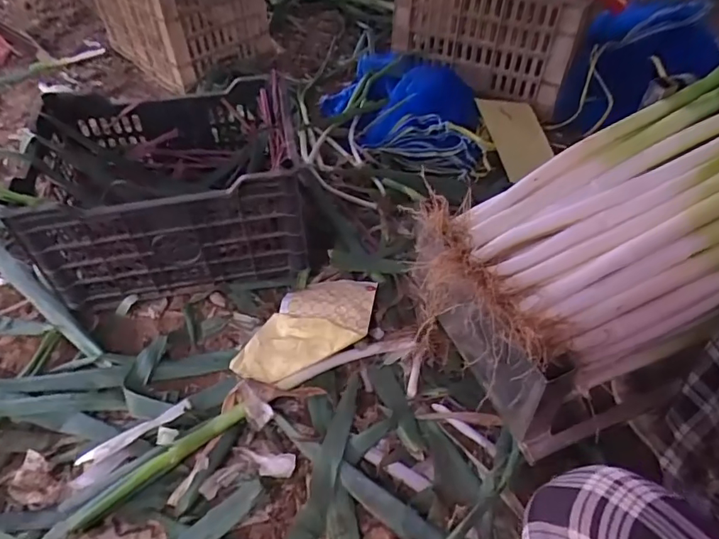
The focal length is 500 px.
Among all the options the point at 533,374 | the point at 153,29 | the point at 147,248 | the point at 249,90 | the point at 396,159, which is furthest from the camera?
the point at 153,29

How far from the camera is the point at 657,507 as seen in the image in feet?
1.079

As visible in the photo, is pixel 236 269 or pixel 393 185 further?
pixel 393 185

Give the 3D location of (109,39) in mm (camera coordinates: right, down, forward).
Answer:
(-833, -764, 1661)

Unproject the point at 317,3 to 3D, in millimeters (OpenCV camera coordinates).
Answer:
(-157, -983, 1844)

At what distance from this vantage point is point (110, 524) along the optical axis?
0.691 metres

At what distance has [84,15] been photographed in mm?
1805

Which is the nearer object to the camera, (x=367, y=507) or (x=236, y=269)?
(x=367, y=507)

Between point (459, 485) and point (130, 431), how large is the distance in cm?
50.4

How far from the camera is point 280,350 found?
0.845 meters

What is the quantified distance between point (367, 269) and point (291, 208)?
189 millimetres

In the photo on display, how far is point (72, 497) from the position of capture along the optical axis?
70.2 centimetres

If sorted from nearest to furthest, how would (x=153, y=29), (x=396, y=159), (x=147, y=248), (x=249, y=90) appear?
(x=147, y=248)
(x=249, y=90)
(x=396, y=159)
(x=153, y=29)

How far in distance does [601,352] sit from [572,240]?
0.438 feet

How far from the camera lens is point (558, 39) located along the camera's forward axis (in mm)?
1255

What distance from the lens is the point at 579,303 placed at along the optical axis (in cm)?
56.5

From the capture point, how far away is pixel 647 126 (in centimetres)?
66.8

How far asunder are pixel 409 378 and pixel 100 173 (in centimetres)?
73.3

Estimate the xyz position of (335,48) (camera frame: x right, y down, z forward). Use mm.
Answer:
(-74, -698, 1577)

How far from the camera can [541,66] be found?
1.316 metres

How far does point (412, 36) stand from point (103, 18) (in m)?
1.000

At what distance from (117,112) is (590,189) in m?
0.864

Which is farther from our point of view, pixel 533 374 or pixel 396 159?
pixel 396 159
